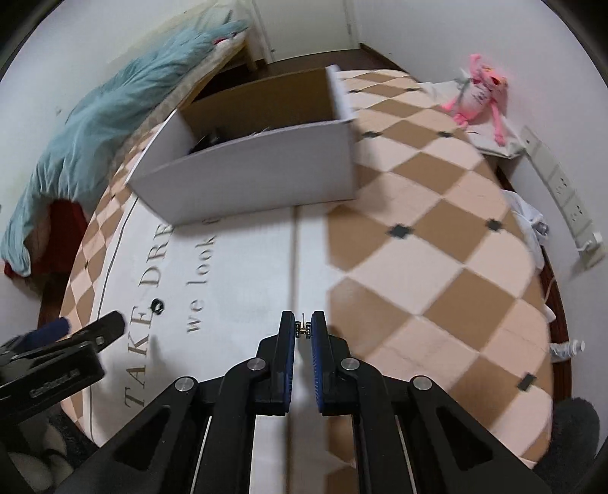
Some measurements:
how far between the surface at (x=217, y=81) and the surface at (x=409, y=176)
Report lengths in centimeters.
Answer: 243.0
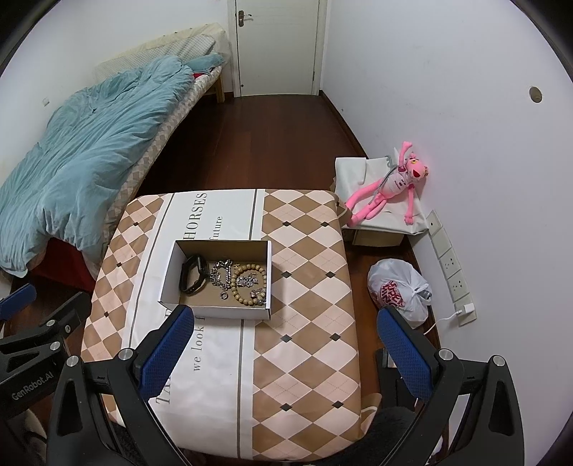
how far between the surface at (x=442, y=151) and the surface at (x=367, y=63)
Report lengths in centimeters.
Answer: 82.2
